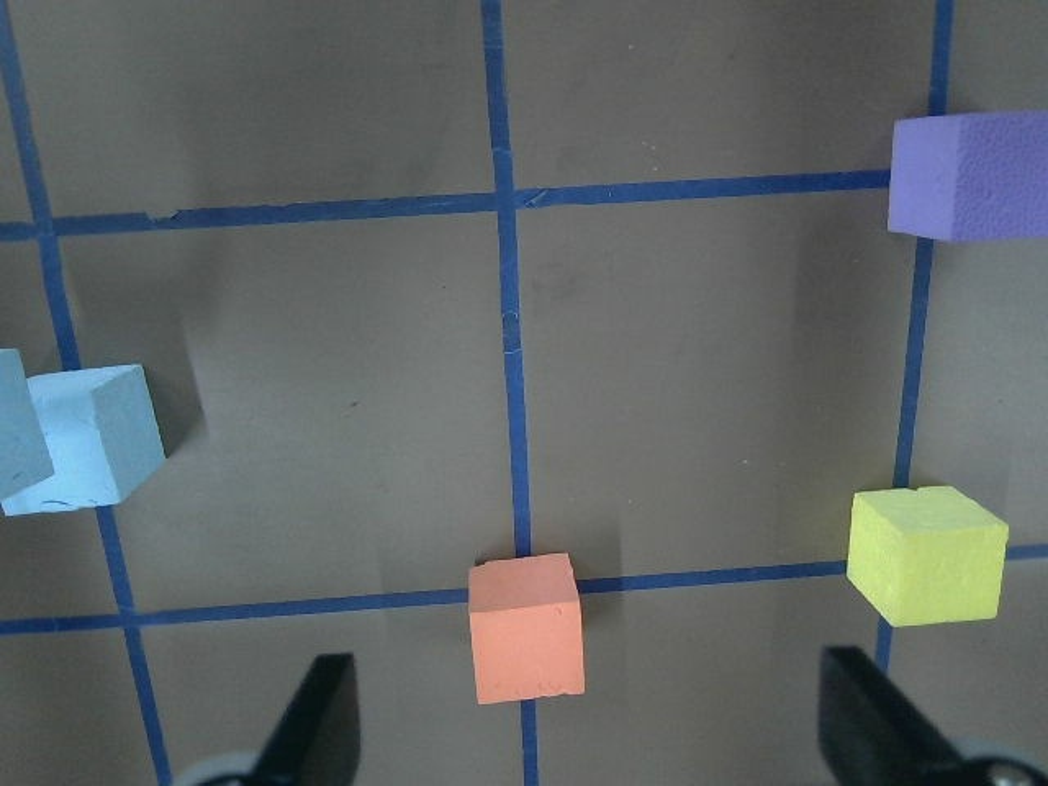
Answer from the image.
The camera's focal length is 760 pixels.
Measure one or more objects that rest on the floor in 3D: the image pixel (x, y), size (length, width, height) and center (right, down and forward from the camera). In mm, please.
orange cube: [524, 613]; [63, 61, 60]; [0, 135, 452] mm
yellow cube: [929, 554]; [63, 62, 61]; [235, 93, 452] mm

